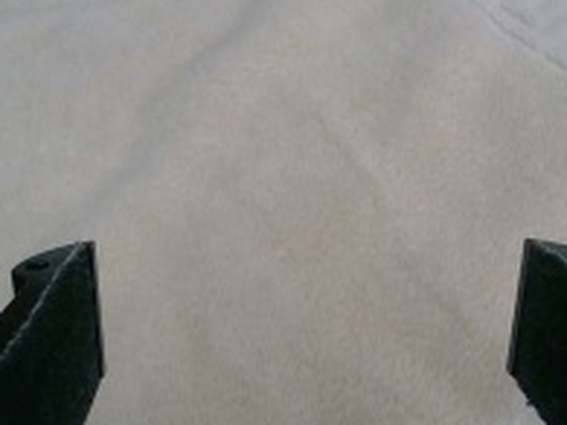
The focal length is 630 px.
the towel at (207, 129) depth: 23.4 centimeters
depth to the spot at (248, 193): 21.3 centimeters
the spot at (283, 91) → the towel at (207, 129) length: 3.4 centimeters
